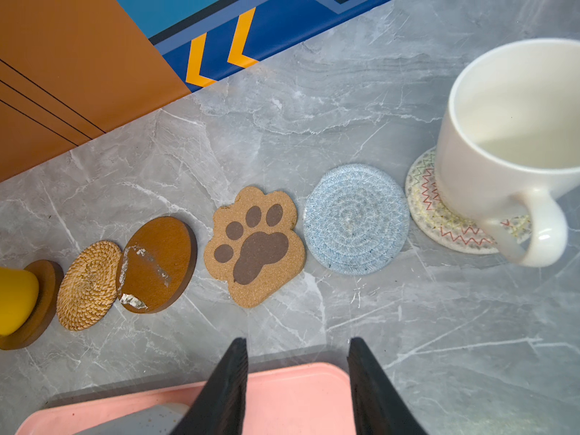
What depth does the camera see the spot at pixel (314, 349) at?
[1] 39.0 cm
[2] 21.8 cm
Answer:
2
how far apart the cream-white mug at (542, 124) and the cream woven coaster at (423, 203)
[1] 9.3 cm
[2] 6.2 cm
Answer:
1
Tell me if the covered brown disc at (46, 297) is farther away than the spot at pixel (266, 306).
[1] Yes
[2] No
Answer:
1
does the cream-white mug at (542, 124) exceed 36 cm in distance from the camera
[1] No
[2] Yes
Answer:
1
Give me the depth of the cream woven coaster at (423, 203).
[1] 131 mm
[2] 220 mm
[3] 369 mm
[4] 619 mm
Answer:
2
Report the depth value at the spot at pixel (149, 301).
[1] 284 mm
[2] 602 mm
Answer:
1
